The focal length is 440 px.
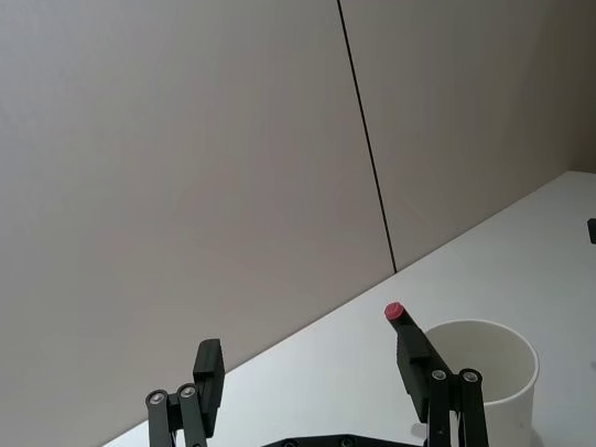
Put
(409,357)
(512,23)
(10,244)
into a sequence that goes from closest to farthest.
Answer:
(409,357) → (10,244) → (512,23)

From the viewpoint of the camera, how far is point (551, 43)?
69.3cm

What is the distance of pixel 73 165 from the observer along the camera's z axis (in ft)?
1.327

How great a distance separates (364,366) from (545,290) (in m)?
0.244

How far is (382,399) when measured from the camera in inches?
17.49

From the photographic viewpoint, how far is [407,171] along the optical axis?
23.92 inches

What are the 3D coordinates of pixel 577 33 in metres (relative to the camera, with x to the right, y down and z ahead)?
(0.473, -0.322, 0.719)

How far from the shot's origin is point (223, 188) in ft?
1.586

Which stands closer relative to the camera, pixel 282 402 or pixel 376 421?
pixel 376 421

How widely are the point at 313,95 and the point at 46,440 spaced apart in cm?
47.3

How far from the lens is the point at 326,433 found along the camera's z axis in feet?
1.396

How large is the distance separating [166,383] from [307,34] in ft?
1.420

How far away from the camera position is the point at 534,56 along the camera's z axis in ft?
2.236

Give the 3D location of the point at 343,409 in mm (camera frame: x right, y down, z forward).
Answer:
(45, 186, 445)

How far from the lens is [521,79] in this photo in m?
0.679

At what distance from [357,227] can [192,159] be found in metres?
0.242

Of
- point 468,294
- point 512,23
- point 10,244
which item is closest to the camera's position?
point 10,244

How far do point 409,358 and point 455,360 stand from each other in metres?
0.205

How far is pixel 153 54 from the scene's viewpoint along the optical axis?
416mm

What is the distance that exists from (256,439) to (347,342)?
15.4 cm

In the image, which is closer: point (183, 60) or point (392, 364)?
point (183, 60)

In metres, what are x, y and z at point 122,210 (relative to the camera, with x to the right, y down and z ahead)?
(-0.178, -0.013, 0.436)

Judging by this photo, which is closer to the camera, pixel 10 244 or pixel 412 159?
pixel 10 244
